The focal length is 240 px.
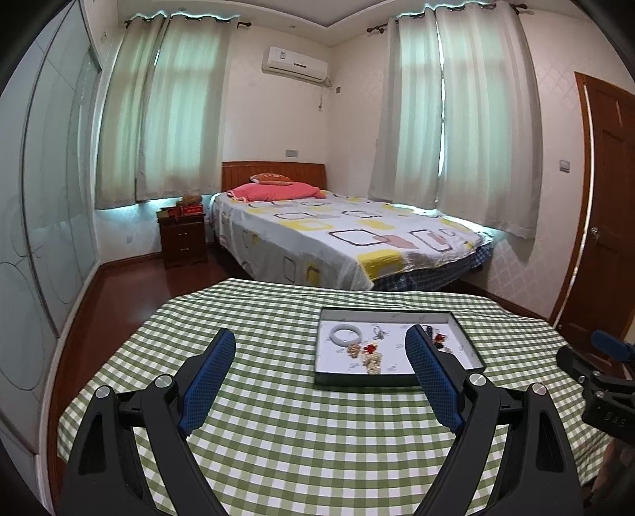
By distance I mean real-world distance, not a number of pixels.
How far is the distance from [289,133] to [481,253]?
2.464 m

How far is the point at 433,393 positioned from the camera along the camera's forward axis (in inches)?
3.19

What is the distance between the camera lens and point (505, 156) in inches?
50.09

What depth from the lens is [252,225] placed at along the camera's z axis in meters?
1.431

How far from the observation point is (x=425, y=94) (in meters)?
1.625

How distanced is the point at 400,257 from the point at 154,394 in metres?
0.896

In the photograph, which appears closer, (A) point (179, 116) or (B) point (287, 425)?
(B) point (287, 425)

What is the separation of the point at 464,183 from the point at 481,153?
29.3 cm

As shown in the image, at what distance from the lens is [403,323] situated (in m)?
0.556

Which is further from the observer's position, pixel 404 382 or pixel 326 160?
pixel 326 160

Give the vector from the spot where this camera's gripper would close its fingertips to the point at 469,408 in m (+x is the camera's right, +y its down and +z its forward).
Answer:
(0.051, 0.014, -0.069)

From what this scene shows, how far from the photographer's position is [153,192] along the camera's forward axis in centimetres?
183.9

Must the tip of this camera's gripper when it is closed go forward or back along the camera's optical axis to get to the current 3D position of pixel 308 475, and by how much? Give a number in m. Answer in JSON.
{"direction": "forward", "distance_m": 0.092}

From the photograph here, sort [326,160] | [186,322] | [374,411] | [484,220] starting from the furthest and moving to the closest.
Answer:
[326,160]
[484,220]
[186,322]
[374,411]

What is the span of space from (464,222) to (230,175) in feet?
7.512

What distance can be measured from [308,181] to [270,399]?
2893 millimetres

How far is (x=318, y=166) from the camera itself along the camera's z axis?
297.7 centimetres

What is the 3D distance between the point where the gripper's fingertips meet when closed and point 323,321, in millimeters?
439

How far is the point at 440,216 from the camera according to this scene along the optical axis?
1.860m

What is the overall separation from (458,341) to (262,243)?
108.8 centimetres

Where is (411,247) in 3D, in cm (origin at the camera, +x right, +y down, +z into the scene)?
(39.2, -8.0, 100.5)

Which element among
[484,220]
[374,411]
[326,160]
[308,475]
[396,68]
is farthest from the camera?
[326,160]

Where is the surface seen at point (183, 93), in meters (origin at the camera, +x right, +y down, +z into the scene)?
(-1.379, -1.722, 1.685)

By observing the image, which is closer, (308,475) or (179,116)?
(308,475)

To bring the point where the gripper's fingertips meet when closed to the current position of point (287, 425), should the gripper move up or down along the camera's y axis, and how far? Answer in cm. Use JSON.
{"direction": "down", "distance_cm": 19.8}

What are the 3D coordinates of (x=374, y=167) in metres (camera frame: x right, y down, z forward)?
(0.547, -1.013, 2.330)

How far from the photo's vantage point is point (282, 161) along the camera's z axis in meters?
2.716
